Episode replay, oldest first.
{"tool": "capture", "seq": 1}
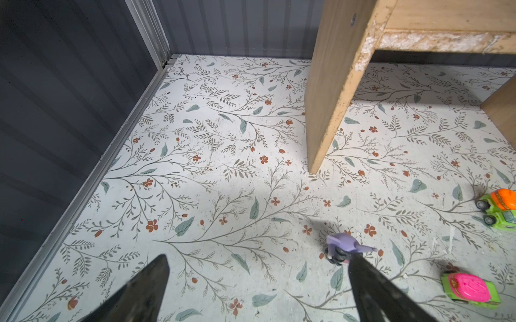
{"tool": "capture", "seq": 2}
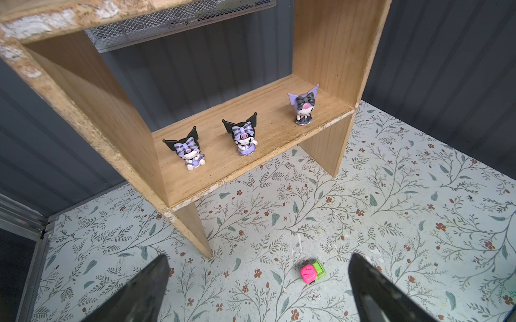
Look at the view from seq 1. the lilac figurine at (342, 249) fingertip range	16.1 cm
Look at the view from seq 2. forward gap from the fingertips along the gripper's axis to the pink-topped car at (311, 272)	15.9 cm
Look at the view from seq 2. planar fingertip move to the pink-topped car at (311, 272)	10.6 cm right; 24.8 cm down
